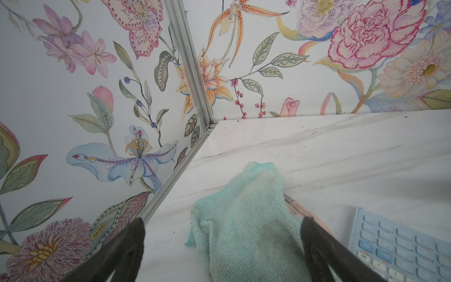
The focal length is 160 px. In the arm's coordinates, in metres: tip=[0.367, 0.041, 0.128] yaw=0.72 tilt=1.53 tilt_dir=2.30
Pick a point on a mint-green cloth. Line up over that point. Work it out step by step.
Mint-green cloth: pixel (243, 220)
Spot straight below the gripper: below the image
Gap right in the image: about 0.009 m
Gap up in the image: about 0.042 m
Image right, in the arm's axes = (cos(yaw), sin(yaw)) = (cos(0.72), sin(0.72)) = (0.752, 0.659)
Image up, in the arm's axes = (-sin(yaw), cos(yaw)) = (-0.659, 0.752)
Move = gap right * image right + gap up * image up = 0.009 * (0.752, 0.659) + 0.042 * (-0.659, 0.752) = (-0.021, 0.038) m
Goal = tip + move = (0.367, 0.041) + (-0.021, 0.038) = (0.346, 0.079) m
Distance to move = sqrt((-0.021)^2 + 0.038^2) = 0.043 m
Already lined up (within 0.02 m)? 0.043 >= 0.02, so no
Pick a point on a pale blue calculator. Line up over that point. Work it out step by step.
Pale blue calculator: pixel (402, 246)
Spot straight below the gripper: below the image
Gap right in the image: about 0.155 m
Gap up in the image: about 0.026 m
Image right, in the arm's axes = (cos(yaw), sin(yaw)) = (cos(0.72), sin(0.72)) = (0.752, 0.659)
Image up, in the arm's axes = (-sin(yaw), cos(yaw)) = (-0.659, 0.752)
Move = gap right * image right + gap up * image up = 0.155 * (0.752, 0.659) + 0.026 * (-0.659, 0.752) = (0.099, 0.122) m
Goal = tip + move = (0.367, 0.041) + (0.099, 0.122) = (0.466, 0.163) m
Distance to move = sqrt(0.099^2 + 0.122^2) = 0.157 m
Already lined up (within 0.02 m)? 0.157 >= 0.02, so no
